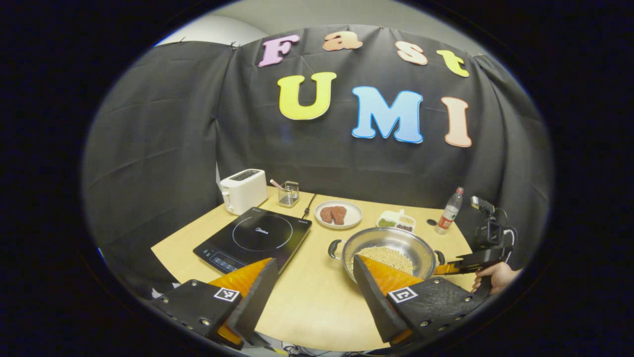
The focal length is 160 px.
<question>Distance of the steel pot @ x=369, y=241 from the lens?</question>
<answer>47.0 centimeters</answer>
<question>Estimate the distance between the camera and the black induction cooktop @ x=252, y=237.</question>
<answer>46.7 centimeters</answer>
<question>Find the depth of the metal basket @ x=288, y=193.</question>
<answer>75.4 centimeters</answer>
